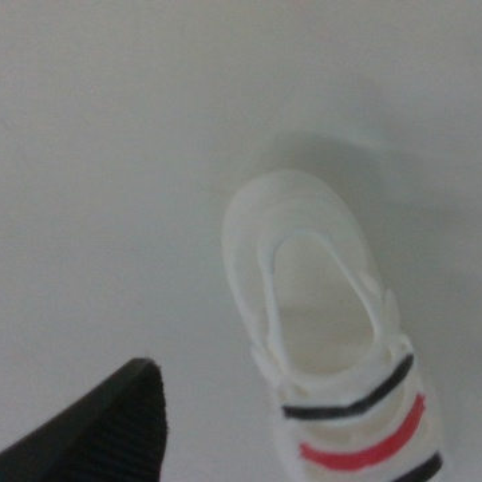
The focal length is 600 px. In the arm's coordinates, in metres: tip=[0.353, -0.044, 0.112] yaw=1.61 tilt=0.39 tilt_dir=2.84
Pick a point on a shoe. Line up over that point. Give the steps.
Shoe: pixel (356, 419)
Spot straight below the gripper: (301, 345)
Error right in the picture ≈ 0.014 m
Error up in the picture ≈ -0.019 m
Picture right, in the arm's axes = (cos(yaw), sin(yaw)) = (cos(1.61), sin(1.61)) = (-0.039, 0.999)
Picture up, in the arm's axes = (-sin(yaw), cos(yaw)) = (-0.999, -0.039)
Move = error right × picture right + error up × picture up = 0.014 × (-0.039, 0.999) + (-0.019) × (-0.999, -0.039) = (0.018, 0.015) m
Goal = tip + move = (0.353, -0.044) + (0.018, 0.015) = (0.371, -0.029) m
Distance to move = √(0.018² + 0.015²) = 0.023 m
Already lined up (within 0.02 m)? 0.023 ≥ 0.02, so no
